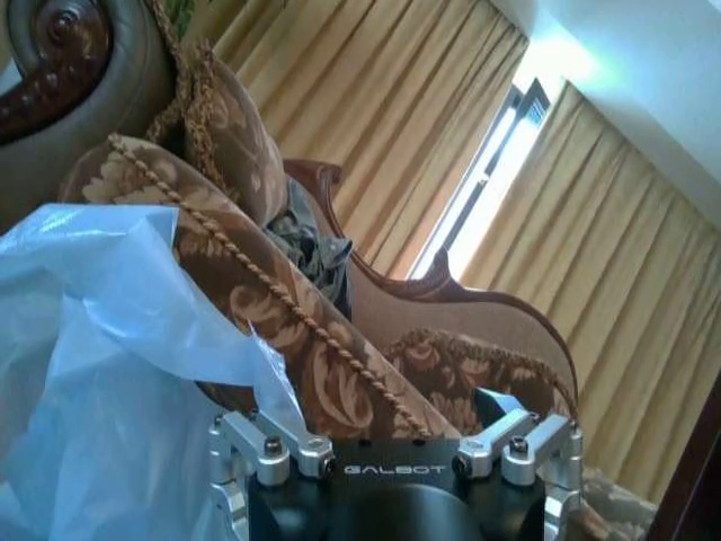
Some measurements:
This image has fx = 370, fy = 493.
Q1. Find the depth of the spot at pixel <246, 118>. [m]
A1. 0.865 metres.

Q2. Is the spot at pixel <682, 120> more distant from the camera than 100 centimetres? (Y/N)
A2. Y.

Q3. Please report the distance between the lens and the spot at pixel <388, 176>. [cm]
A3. 236.2 centimetres.

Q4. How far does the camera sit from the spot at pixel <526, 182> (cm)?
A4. 241.6 centimetres.

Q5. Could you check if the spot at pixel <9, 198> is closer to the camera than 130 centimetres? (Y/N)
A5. Y.

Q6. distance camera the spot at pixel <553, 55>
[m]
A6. 2.406 metres.

